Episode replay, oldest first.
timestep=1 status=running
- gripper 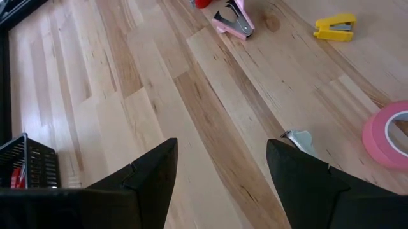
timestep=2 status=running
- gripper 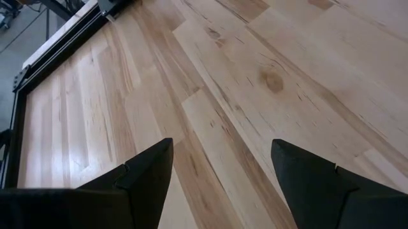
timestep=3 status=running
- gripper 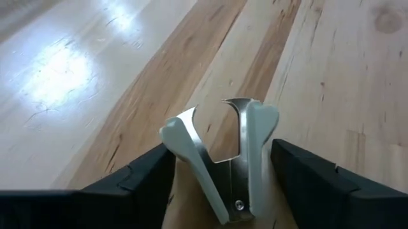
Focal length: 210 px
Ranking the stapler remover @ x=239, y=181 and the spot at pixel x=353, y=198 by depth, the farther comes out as the stapler remover @ x=239, y=181.
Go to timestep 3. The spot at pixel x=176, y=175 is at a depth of 10.8cm.
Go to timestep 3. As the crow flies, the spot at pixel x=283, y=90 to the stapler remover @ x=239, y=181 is 7.0cm.
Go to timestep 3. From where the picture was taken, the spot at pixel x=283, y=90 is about 12.9cm away.
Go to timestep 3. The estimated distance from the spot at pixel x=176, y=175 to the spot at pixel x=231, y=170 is 3.4cm.
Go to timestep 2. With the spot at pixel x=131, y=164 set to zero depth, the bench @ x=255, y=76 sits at 17.4cm.
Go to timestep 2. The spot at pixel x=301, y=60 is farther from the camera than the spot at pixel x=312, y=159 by 15.0cm.
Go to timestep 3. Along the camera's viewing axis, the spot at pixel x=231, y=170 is 8.8cm out.
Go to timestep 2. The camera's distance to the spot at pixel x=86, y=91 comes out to 40.9cm.
